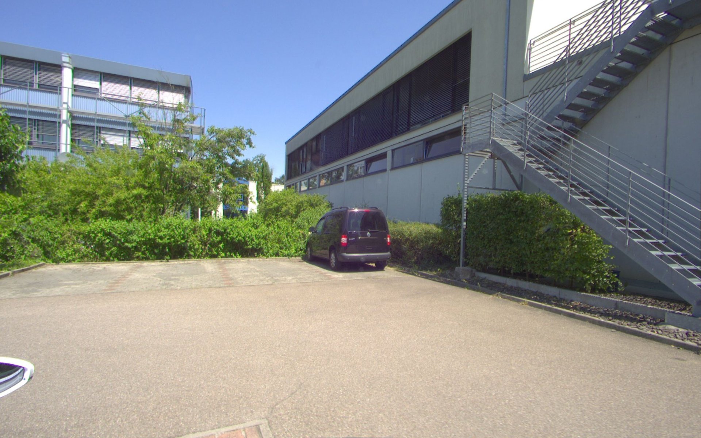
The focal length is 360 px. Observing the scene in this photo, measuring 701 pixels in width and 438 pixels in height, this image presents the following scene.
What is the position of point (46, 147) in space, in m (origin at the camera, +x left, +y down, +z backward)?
(17.11, -4.22, -20.16)

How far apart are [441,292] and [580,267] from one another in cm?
271

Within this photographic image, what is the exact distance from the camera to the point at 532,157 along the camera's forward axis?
851 centimetres

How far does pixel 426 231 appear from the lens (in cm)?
1123

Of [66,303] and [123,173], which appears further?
[123,173]

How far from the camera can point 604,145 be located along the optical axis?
27.2ft

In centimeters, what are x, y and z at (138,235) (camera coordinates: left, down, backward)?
(707, 32, -1191)

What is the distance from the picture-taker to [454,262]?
35.1ft

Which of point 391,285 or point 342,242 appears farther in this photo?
point 342,242

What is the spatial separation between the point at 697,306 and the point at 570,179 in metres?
3.38

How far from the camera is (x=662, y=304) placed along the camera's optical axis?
572 centimetres

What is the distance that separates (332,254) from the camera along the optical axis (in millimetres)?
10951

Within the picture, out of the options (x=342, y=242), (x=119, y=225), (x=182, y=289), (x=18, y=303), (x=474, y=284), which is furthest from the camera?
(x=119, y=225)

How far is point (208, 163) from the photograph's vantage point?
52.0ft

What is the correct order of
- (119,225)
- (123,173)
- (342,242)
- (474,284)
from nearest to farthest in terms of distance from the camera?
(474,284) → (342,242) → (119,225) → (123,173)

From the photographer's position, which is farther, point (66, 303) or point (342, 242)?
point (342, 242)

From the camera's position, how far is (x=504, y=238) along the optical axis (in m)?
7.98

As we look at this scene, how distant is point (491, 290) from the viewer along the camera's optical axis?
7.83 meters

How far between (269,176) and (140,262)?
1225 inches

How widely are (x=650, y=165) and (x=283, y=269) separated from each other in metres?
9.25

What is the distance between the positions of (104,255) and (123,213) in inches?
57.2

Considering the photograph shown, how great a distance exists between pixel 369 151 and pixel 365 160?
2.62 ft

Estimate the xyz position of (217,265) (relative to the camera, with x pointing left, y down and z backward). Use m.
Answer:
(4.27, 1.22, -11.50)
